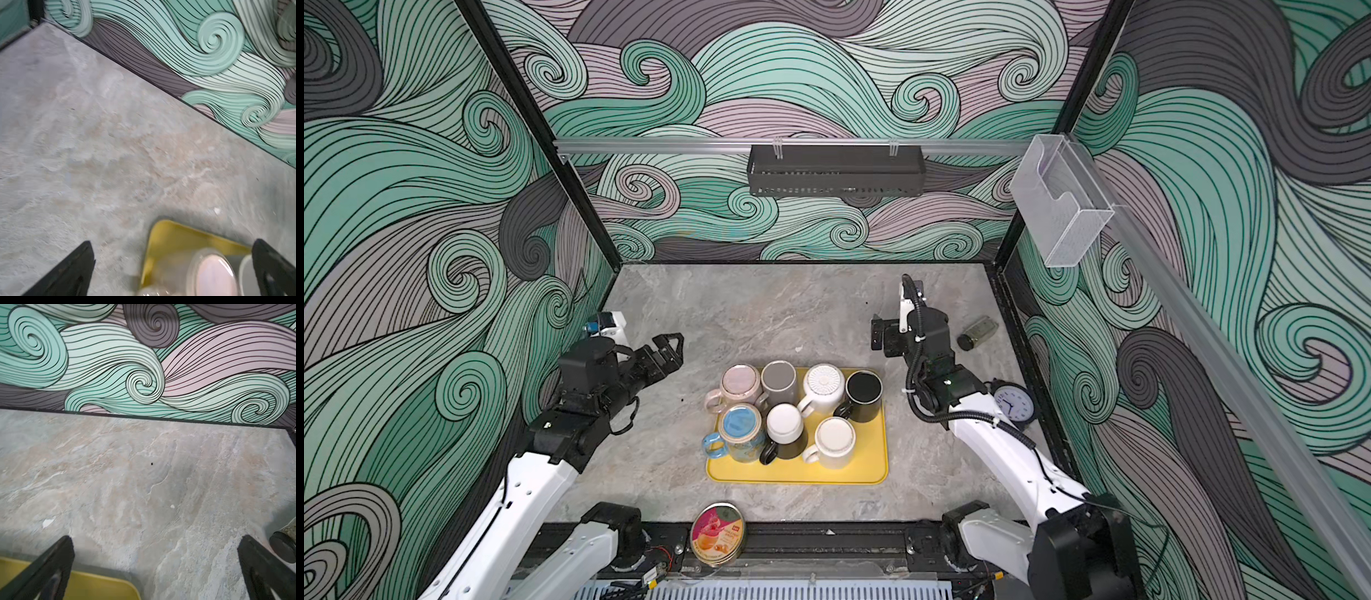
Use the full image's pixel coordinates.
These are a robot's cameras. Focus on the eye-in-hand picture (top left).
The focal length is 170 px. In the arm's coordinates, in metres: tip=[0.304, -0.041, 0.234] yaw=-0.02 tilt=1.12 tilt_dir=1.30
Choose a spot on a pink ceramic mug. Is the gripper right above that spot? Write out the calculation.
Pink ceramic mug: at (214, 274)
Where the gripper would land: (101, 265)
Gap right in the picture ≈ 0.127 m
Gap up in the picture ≈ -0.012 m
Picture right, in the arm's axes = (cos(yaw), sin(yaw)) = (cos(-0.02), sin(-0.02)) = (1.000, -0.020)
Picture up, in the arm's axes = (-sin(yaw), cos(yaw)) = (0.020, 1.000)
Move = gap right × picture right + gap up × picture up = 0.127 × (1.000, -0.020) + (-0.012) × (0.020, 1.000) = (0.127, -0.015) m
Target = tip + move = (0.304, -0.041) + (0.127, -0.015) = (0.431, -0.056) m
Length of the move = √(0.127² + (-0.015)²) = 0.128 m
Lined up (within 0.02 m)? 0.128 ≥ 0.02, so no
